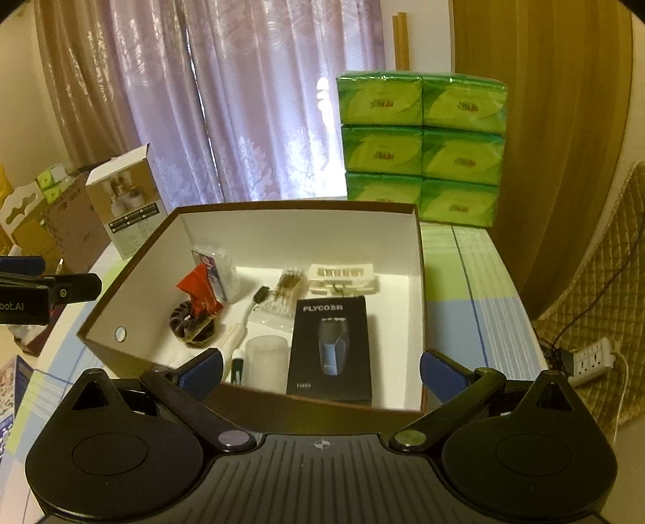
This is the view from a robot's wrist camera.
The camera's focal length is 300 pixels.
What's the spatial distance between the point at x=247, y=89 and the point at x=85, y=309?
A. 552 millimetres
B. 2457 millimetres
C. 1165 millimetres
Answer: C
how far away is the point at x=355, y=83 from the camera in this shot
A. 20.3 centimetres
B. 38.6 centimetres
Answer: B
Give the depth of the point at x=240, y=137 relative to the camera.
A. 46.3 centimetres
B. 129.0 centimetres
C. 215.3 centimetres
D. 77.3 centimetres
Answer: B
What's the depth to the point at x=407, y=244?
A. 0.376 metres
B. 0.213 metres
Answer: A
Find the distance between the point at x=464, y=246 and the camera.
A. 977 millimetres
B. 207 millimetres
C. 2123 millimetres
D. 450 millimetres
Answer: D
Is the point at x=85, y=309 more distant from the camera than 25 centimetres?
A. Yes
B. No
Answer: A
